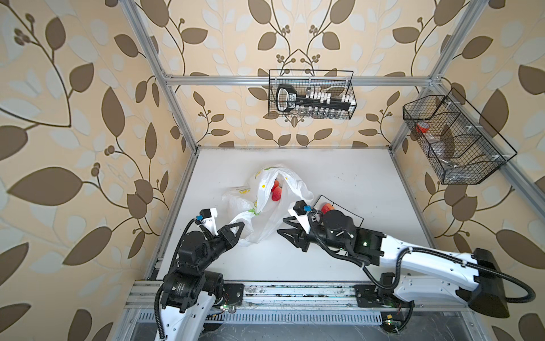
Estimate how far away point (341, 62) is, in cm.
88.5
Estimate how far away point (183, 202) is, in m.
1.01
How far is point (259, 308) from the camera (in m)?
0.73
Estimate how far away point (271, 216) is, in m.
0.91
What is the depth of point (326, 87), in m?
0.95
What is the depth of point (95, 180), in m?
0.62
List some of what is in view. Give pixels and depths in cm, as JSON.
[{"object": "red item in right basket", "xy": [420, 129], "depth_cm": 90.2}, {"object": "black handled tool in basket", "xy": [287, 99], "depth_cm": 86.0}]
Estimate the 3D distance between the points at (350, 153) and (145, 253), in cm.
112.6
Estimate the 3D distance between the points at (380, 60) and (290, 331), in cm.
108.5
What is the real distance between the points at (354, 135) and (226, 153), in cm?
75.0
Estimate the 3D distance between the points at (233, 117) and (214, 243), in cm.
70.8
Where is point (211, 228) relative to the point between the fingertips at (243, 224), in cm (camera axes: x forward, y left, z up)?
-7.4, 8.5, 0.7
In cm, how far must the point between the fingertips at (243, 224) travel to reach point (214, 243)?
12.9
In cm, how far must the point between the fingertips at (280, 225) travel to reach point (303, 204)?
14.0
